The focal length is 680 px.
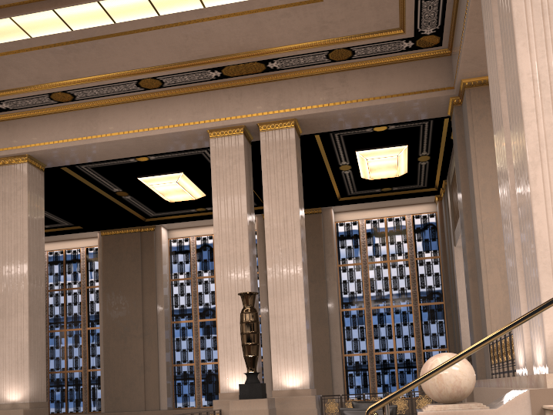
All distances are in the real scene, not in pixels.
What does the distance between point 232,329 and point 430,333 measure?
27.5ft

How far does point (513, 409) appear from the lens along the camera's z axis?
18.7ft

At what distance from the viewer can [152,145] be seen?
48.0 feet

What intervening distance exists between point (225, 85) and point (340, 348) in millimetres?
8641

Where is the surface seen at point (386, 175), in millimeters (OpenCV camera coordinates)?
(2745, -762, 17425)

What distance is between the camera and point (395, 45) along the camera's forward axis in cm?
1307

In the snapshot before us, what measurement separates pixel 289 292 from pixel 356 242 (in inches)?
307

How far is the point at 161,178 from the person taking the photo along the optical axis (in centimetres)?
1689

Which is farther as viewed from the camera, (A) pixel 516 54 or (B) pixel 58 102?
(B) pixel 58 102

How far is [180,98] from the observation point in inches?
557

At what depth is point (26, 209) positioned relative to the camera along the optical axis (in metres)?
14.4

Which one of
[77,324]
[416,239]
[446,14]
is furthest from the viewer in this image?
[77,324]

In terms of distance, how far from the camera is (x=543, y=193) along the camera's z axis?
20.1ft

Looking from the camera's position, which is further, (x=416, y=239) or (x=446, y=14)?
(x=416, y=239)

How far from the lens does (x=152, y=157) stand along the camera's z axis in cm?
1576

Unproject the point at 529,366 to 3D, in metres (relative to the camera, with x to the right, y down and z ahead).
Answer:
(2.54, 1.59, 6.75)

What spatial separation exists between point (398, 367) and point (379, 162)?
6383 mm

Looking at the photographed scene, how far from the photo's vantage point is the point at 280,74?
13803mm

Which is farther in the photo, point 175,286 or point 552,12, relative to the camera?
point 175,286

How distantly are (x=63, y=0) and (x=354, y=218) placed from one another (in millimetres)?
11431

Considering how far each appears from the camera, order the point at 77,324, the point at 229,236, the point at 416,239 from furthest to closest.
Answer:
the point at 77,324 → the point at 416,239 → the point at 229,236

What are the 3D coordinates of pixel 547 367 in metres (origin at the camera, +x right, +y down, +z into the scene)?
(2.33, 1.37, 5.78)

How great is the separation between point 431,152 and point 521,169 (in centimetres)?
1010
